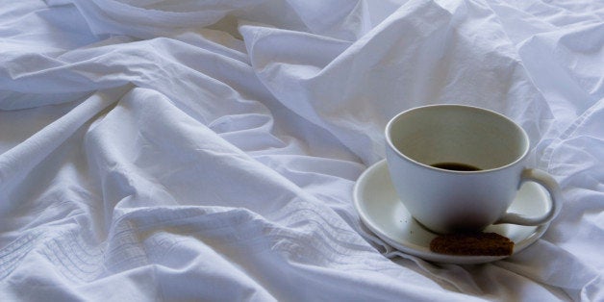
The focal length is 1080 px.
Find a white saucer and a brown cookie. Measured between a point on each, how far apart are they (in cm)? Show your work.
White saucer: pixel (417, 238), depth ≈ 77.9 cm
Brown cookie: pixel (472, 244), depth ≈ 74.9 cm
Offset in the image plane ≈ 3.5 cm
Depth offset = 77.9 - 74.9 = 3.0 cm
Distance = √(offset in the image plane² + depth offset²) = √(3.5² + 3.0²) = 4.6 cm
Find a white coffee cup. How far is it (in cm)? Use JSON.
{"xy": [457, 186], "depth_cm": 74.4}
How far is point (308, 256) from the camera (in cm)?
72.5
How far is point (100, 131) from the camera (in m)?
0.830
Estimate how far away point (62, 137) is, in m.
0.835
